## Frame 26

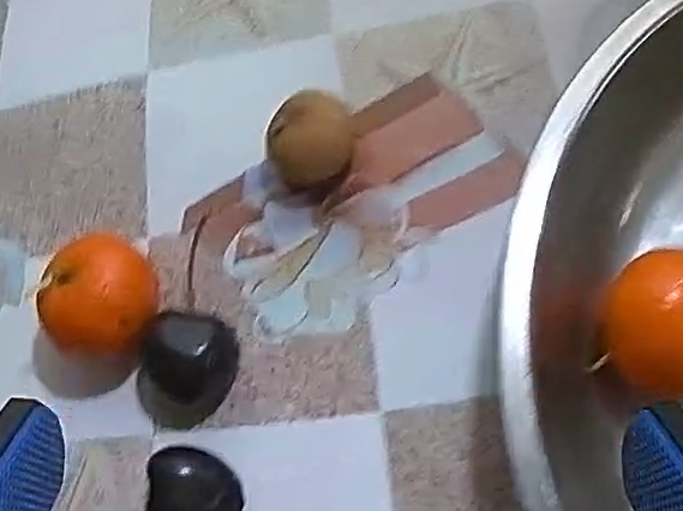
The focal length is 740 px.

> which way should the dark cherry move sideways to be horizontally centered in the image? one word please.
right
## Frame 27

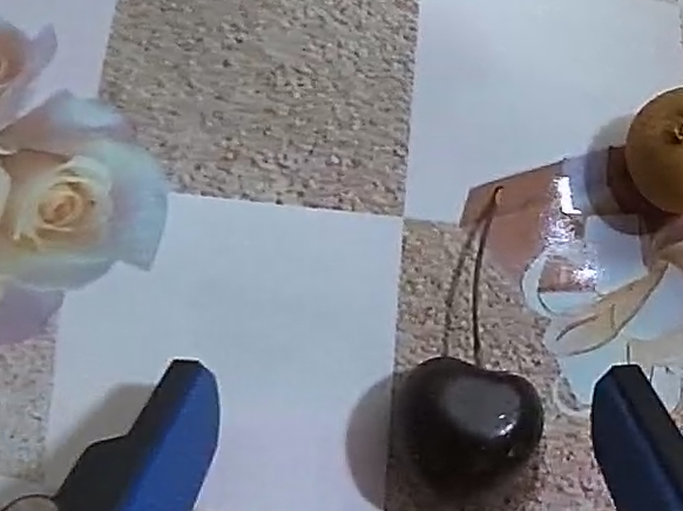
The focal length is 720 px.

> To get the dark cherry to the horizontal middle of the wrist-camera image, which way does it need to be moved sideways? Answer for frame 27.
left
